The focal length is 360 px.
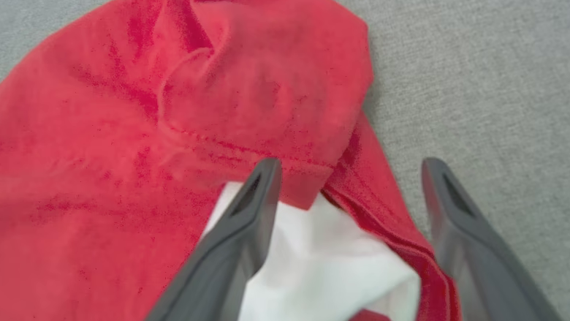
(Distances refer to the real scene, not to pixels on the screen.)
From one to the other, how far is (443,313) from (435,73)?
106mm

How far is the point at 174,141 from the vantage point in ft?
0.491

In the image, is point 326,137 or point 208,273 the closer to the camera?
point 208,273

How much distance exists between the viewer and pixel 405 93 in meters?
0.164

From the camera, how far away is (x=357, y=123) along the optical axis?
162mm

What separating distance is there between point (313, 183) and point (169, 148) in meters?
0.059

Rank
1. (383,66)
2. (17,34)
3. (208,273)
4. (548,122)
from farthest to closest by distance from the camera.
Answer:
(17,34) > (383,66) > (548,122) > (208,273)

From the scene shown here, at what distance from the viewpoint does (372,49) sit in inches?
6.93

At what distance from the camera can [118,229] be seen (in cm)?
17.5

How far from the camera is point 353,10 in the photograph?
18.7 cm

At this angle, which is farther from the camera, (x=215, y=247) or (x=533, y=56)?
(x=533, y=56)

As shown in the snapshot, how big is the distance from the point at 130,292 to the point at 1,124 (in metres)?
0.116

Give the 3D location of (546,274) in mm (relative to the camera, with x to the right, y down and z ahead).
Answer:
(101, 45, 125)

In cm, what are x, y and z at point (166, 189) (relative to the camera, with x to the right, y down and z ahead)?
(-5.2, 1.3, 17.2)

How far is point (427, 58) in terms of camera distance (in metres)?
0.165

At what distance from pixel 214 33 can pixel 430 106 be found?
0.341ft

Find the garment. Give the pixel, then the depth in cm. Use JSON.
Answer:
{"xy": [101, 180], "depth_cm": 18.2}

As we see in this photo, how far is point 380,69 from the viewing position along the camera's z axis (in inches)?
6.75
